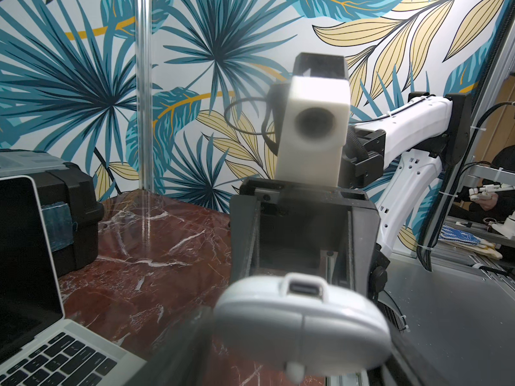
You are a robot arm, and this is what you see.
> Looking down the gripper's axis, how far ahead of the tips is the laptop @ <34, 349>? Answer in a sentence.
Along the gripper's pointing direction, the laptop @ <34, 349> lies ahead of the fingertips by 10.1 centimeters.
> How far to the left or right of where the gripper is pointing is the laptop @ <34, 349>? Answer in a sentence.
The horizontal offset in the image from the tool tip to the laptop @ <34, 349> is 32.4 centimeters to the left.
